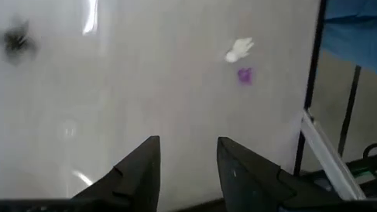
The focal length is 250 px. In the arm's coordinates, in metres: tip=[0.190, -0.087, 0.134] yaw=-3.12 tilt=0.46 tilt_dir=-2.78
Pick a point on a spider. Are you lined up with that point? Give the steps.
Spider: pixel (14, 40)
Where the gripper would land: (114, 97)
Gap right in the image: about -0.076 m
Gap up in the image: about 0.051 m
Image right, in the arm's axes = (cos(yaw), sin(yaw)) = (cos(-3.12), sin(-3.12)) = (-1.000, -0.022)
Image up, in the arm's axes = (-sin(yaw), cos(yaw)) = (0.022, -1.000)
Move = gap right * image right + gap up * image up = -0.076 * (-1.000, -0.022) + 0.051 * (0.022, -1.000) = (0.077, -0.049) m
New position = tip + move = (0.190, -0.087) + (0.077, -0.049) = (0.267, -0.136) m
Distance to move = sqrt(0.077^2 + (-0.049)^2) = 0.091 m
Lined up (within 0.02 m)? 0.091 >= 0.02, so no
